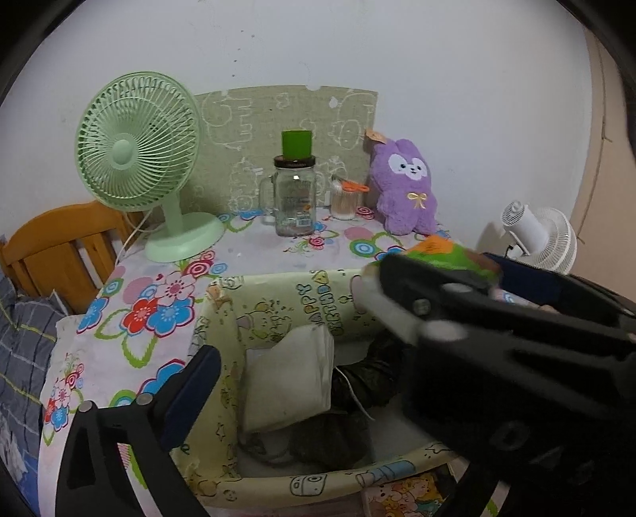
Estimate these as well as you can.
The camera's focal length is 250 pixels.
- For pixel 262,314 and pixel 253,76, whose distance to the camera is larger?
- pixel 253,76
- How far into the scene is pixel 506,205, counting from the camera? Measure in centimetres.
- approximately 63.1 centimetres
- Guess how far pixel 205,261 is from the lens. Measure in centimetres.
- approximately 37.3 centimetres
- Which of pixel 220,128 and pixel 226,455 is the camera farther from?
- pixel 220,128
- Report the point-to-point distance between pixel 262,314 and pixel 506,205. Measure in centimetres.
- approximately 85.4 centimetres
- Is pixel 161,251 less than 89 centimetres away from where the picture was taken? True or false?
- true
